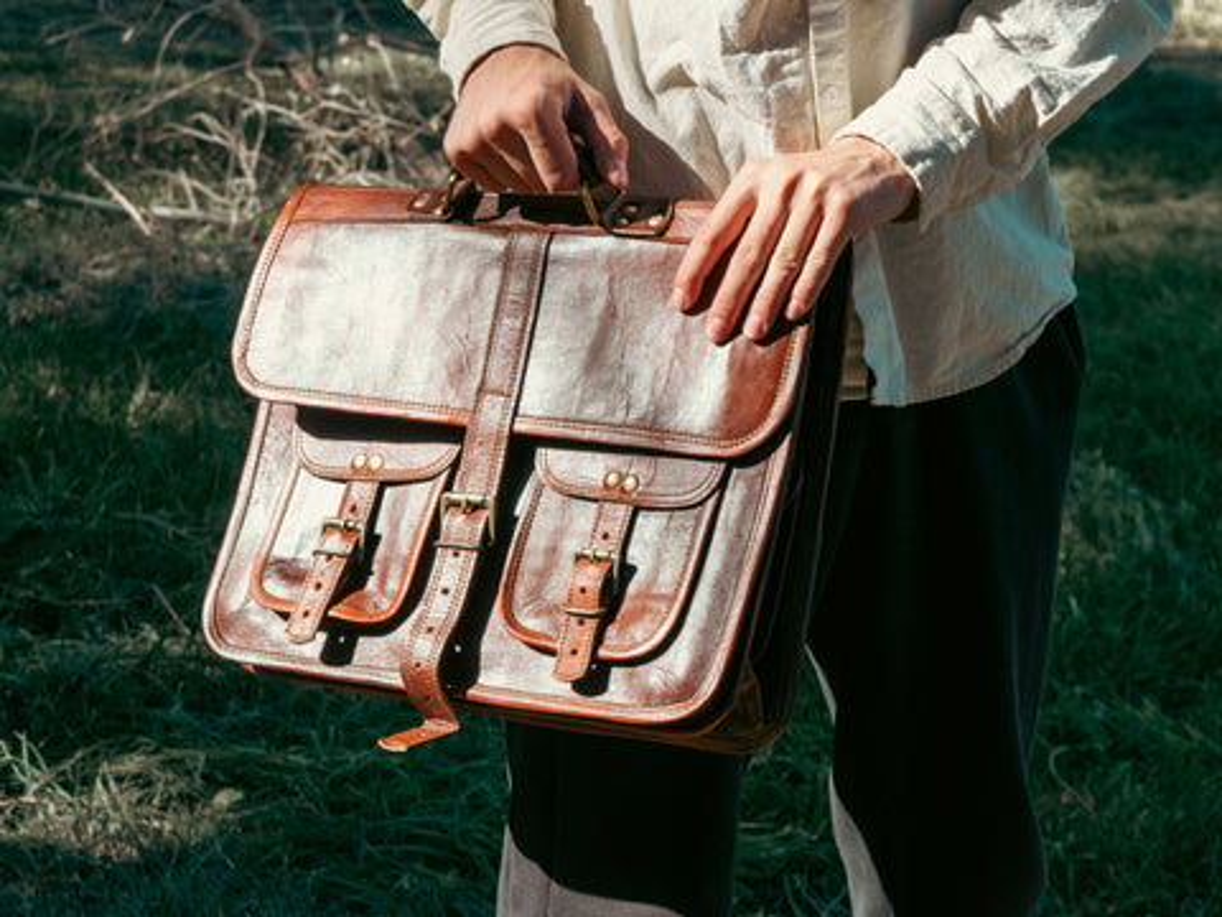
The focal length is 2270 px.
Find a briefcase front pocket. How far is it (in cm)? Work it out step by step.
Location: (607, 554)
Edges: (540, 650), (673, 457)
Apparent size = √((673 - 540)² + (650 - 457)²) = 234 px
Real size ≈ 14.7 cm
Distance = focal length × real size / apparent size = 2270 × 14.7 / 234 = 142.6 cm
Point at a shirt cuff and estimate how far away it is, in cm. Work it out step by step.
Location: (920, 143)
Edges: (892, 90), (955, 205)
Apparent size = √((955 - 892)² + (205 - 90)²) = 131 px
Real size ≈ 8.0 cm
Distance = focal length × real size / apparent size = 2270 × 8.0 / 131 = 138.6 cm
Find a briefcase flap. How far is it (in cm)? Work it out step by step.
Location: (439, 322)
Edges: (250, 286), (795, 383)
Apparent size = √((795 - 250)² + (383 - 286)²) = 554 px
Real size ≈ 36.1 cm
Distance = focal length × real size / apparent size = 2270 × 36.1 / 554 = 147.9 cm
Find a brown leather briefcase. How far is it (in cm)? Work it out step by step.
Location: (520, 472)
Edges: (235, 345), (805, 594)
Apparent size = √((805 - 235)² + (594 - 345)²) = 622 px
Real size ≈ 39.7 cm
Distance = focal length × real size / apparent size = 2270 × 39.7 / 622 = 144.9 cm
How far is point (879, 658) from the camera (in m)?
1.61
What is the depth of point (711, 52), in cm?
143.3
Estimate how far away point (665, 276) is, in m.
1.43
